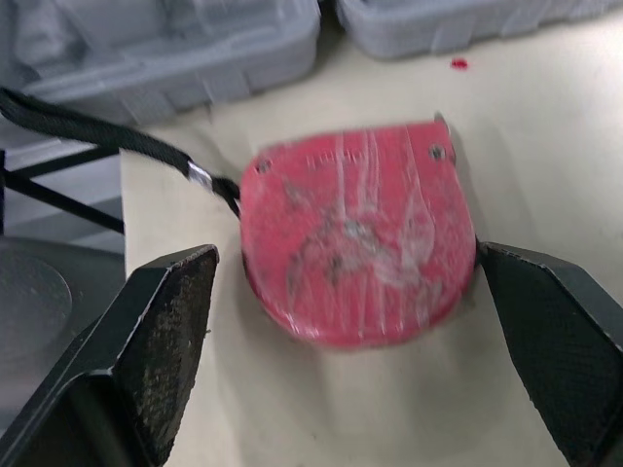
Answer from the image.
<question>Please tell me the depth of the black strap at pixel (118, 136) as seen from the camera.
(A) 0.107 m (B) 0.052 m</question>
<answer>(A)</answer>
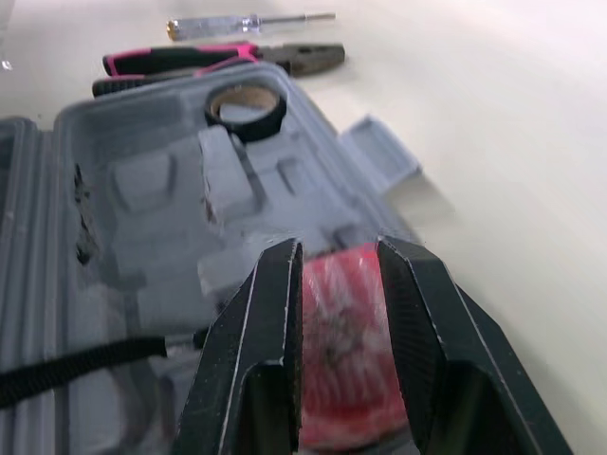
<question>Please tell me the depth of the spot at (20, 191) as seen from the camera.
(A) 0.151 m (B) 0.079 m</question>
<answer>(A)</answer>
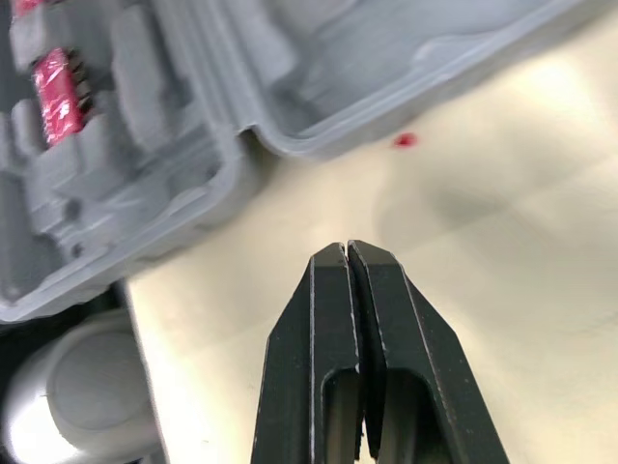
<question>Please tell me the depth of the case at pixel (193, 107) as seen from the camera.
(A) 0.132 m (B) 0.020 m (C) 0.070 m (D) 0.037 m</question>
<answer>(A)</answer>
